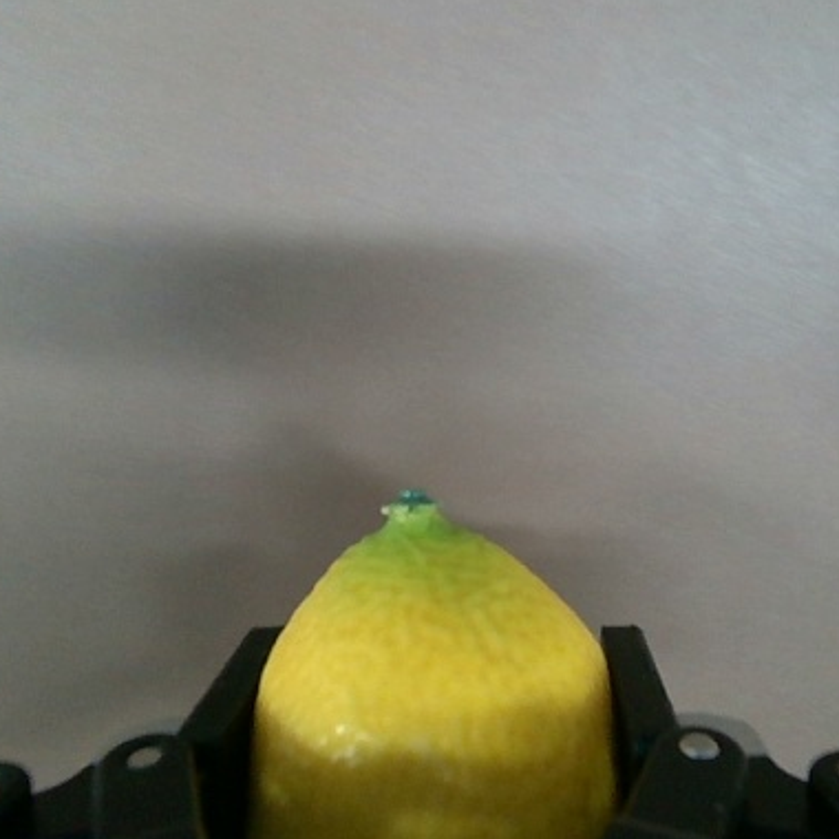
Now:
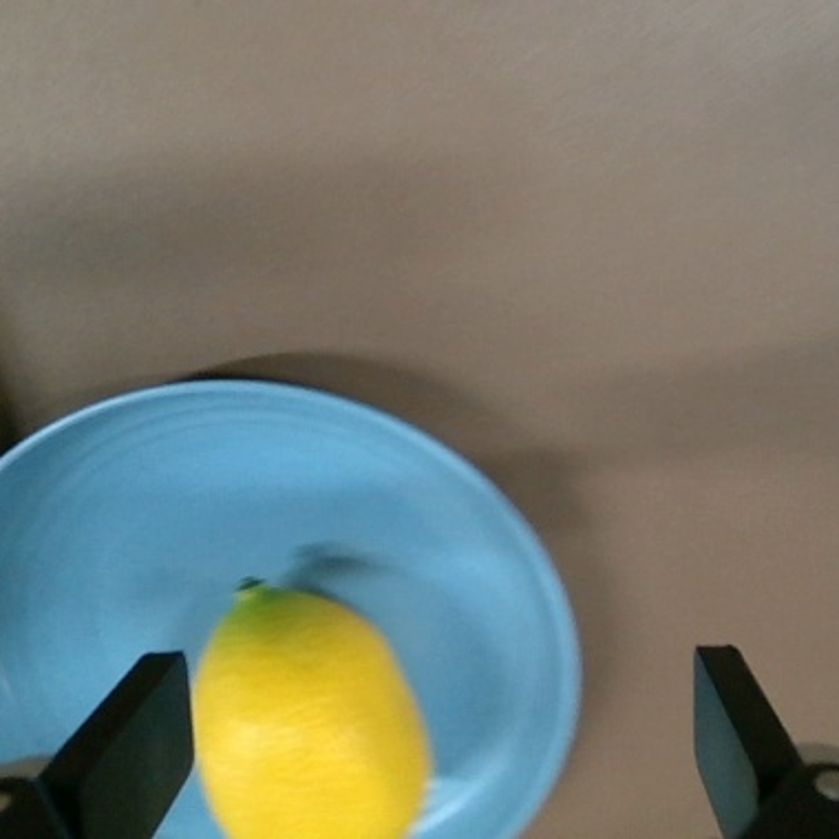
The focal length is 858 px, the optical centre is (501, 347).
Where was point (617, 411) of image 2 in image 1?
out of view
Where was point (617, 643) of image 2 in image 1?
out of view
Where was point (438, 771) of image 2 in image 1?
out of view
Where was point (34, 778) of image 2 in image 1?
on the gripper
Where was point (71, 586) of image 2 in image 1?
out of view
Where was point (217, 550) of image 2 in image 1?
out of view
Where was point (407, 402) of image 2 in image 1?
out of view
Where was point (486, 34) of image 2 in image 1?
out of view
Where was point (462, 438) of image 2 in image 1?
out of view
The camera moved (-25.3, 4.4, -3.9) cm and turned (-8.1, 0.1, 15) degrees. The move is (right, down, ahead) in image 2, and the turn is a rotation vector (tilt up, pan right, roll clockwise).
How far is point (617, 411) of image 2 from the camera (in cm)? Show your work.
In image 1: out of view, so can't triangulate
Estimated depth: about 26.8 cm
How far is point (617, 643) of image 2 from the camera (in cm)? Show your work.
In image 1: out of view, so can't triangulate
Estimated depth: about 29.1 cm
